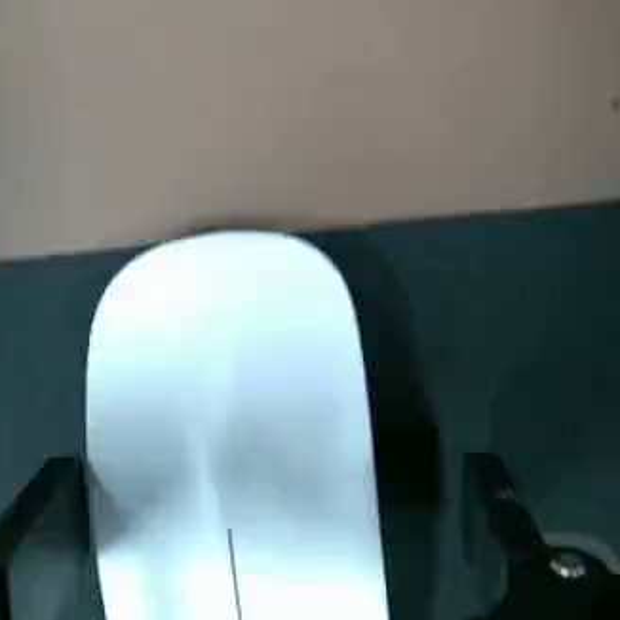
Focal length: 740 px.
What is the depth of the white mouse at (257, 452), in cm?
14.5
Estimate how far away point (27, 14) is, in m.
0.172
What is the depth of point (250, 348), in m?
0.143
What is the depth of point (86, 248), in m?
0.170
